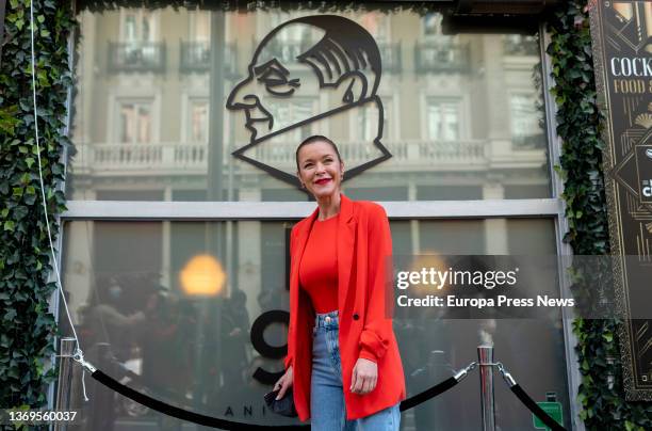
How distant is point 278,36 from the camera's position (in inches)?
197

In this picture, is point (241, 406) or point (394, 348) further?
point (241, 406)

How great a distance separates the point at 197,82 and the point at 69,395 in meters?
2.68

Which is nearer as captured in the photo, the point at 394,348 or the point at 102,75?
the point at 394,348

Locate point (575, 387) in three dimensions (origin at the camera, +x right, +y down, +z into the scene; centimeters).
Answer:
(189, 130, 442)

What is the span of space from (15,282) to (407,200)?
303 cm

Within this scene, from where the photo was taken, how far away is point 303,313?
298 cm

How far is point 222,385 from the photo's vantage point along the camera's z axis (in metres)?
4.50

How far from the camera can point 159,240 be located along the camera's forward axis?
4688mm

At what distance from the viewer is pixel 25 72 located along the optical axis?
446 centimetres

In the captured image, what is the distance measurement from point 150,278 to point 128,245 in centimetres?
33

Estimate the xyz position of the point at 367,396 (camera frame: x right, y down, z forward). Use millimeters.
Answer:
(182, 799, 2590)

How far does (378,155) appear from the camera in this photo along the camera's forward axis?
4.84m

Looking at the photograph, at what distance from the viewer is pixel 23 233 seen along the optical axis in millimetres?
4336

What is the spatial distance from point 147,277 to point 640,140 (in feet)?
13.2

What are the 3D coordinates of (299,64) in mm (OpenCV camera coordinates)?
(-222, -1284, 4984)

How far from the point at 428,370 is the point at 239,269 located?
66.2 inches

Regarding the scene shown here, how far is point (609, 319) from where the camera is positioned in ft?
14.2

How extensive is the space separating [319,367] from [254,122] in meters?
2.62

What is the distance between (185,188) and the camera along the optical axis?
4770 mm
